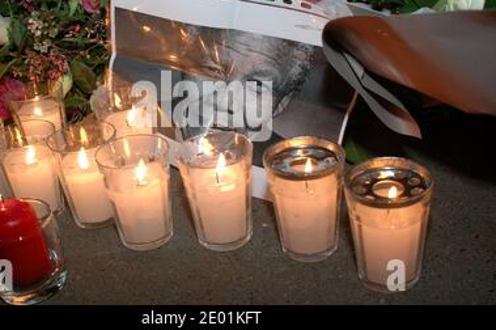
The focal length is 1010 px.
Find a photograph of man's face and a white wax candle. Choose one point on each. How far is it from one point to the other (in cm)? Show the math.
Photograph of man's face: pixel (217, 55), depth ~ 101.5 cm
White wax candle: pixel (220, 201), depth ~ 92.7 cm
Offset in the image plane ~ 13.9 cm
Depth offset = 101.5 - 92.7 = 8.8 cm
Total distance = sqrt(offset in the image plane**2 + depth offset**2) = sqrt(13.9**2 + 8.8**2) = 16.5 cm
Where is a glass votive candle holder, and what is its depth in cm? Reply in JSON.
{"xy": [389, 220], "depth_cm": 84.2}
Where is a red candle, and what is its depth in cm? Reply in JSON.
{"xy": [18, 240], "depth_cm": 88.3}
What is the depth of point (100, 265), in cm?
95.2
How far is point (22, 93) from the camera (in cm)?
112.9
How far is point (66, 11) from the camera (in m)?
1.150
